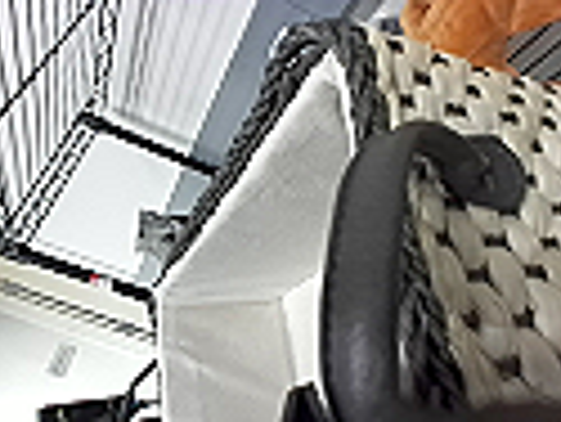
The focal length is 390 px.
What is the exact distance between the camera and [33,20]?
0.629 meters

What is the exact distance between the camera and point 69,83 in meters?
0.728

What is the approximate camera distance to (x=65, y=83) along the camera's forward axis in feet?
2.387

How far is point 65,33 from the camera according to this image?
0.635 meters

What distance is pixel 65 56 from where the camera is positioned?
0.688 meters

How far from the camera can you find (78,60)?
0.693 m

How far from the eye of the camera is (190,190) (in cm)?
93.4
